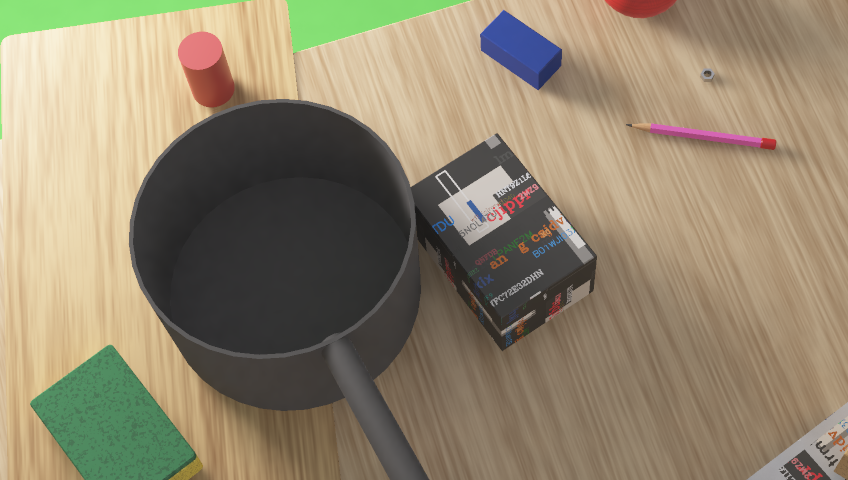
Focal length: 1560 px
Any idea how far the box located at (502, 241) is from the block located at (521, 49)? A rough figure will do. Spell it out. nineteen centimetres
From where this photo was taken, how far away is the pencil located at (707, 135)? A rough figure will do. Spell it out. one hundred twenty-two centimetres
Camera distance of the point at (331, 163)? A rough figure will do. Spell it out. one hundred nineteen centimetres
Has the point at (152, 76) got more than 90 centimetres of space between it and the camera? (yes/no) yes
What's the range from the camera to the point at (802, 290)? A rough figure will do. Spell it out. one hundred sixteen centimetres
Estimate how far from the lens the point at (653, 229) is. A rough figure will do. Spell it out. one hundred nineteen centimetres
Quick one: depth of the point at (213, 170)? A rough figure will do. Spell it out. one hundred eighteen centimetres
